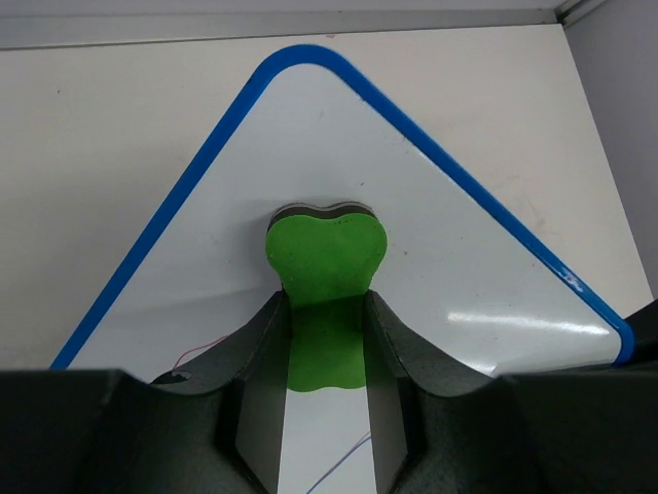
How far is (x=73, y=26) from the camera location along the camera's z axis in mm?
286

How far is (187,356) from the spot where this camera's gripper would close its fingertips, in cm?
6.2

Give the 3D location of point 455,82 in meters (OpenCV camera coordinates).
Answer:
(0.141, -0.193, 0.454)

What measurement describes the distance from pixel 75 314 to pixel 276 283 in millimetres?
177

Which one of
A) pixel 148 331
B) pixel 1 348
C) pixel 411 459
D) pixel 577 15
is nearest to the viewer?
pixel 411 459

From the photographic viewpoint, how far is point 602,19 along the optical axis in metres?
0.576

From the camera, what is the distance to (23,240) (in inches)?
9.73

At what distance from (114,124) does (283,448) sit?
0.794 feet

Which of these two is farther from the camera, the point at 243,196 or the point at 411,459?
the point at 243,196

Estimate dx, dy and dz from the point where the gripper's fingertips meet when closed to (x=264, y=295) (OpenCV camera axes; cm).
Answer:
(-2.4, -0.1, 0.5)

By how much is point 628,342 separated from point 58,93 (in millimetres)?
363

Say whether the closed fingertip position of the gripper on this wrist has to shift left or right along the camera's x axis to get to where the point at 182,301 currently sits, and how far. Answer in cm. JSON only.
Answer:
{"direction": "left", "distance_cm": 5.4}

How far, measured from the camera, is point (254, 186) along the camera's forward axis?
0.138 metres

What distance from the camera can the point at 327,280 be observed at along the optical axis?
0.134m

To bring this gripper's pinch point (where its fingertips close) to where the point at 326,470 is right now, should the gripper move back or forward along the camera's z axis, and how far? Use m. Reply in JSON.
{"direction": "forward", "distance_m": 0.048}

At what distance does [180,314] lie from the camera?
0.153 m

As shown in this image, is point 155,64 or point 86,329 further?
point 155,64

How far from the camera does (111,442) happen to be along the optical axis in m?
0.032

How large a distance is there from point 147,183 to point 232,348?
0.233 meters

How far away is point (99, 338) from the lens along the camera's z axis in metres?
0.155

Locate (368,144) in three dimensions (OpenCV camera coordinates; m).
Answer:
(0.013, -0.037, 0.138)

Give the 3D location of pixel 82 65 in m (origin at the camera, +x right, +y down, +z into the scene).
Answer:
(-0.172, -0.130, 0.276)

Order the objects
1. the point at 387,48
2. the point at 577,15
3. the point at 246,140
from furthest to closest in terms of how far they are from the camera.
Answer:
the point at 577,15
the point at 387,48
the point at 246,140

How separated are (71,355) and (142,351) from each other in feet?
0.092

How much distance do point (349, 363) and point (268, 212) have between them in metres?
0.063

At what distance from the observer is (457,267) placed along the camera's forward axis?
15.8cm

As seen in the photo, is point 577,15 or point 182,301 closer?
point 182,301
